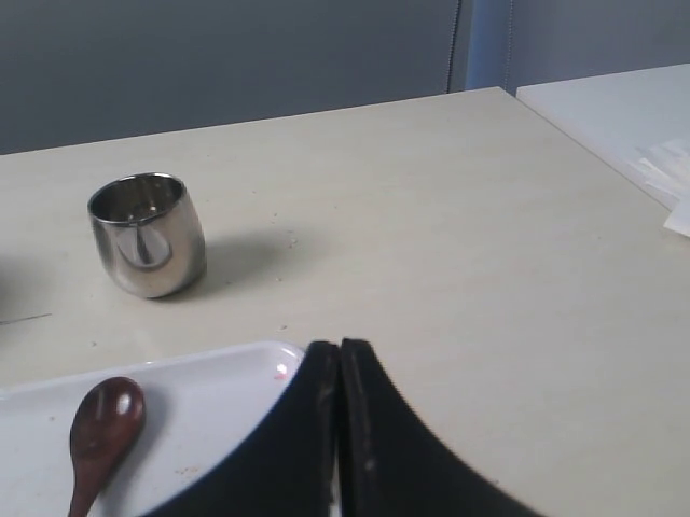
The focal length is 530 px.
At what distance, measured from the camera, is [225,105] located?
32.93 inches

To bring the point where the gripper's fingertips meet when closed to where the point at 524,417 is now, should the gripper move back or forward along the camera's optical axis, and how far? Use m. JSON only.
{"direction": "forward", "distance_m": 0.170}

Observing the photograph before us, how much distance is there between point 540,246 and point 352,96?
0.558 meters

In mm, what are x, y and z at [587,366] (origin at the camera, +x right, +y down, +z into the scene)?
(142, 76, 314)

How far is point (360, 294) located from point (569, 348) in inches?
5.48

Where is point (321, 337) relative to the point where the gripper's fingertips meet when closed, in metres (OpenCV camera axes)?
(-0.014, 0.035, 0.229)

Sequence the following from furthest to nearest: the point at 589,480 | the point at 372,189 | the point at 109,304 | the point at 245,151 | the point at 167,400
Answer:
the point at 245,151 > the point at 372,189 > the point at 109,304 > the point at 167,400 > the point at 589,480

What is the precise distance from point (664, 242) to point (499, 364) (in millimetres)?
175

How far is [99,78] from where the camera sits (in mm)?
767

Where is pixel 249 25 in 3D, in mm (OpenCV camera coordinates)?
(-138, -309, 782)

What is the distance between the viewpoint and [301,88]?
2.813 ft

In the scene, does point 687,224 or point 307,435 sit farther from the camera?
point 687,224

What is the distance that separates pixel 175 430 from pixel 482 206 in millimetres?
294

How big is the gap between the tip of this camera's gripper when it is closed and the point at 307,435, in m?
0.043

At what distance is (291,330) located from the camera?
358mm

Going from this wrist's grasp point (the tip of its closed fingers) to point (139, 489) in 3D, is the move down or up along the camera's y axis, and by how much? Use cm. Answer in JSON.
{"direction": "down", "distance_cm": 9.9}

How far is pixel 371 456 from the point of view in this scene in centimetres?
7.3

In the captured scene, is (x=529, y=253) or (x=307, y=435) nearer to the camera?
(x=307, y=435)

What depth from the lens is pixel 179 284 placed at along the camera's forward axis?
0.391 meters

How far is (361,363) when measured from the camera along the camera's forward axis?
0.102 m

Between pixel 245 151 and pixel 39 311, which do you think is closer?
pixel 39 311

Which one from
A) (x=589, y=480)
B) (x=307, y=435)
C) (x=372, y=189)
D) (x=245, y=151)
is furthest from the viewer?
(x=245, y=151)

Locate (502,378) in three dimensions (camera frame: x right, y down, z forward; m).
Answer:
(0.093, 0.083, 0.312)

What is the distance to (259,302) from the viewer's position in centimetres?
38.3

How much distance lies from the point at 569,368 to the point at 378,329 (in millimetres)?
117

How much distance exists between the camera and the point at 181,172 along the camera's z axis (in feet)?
1.798

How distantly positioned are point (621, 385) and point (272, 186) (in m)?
0.334
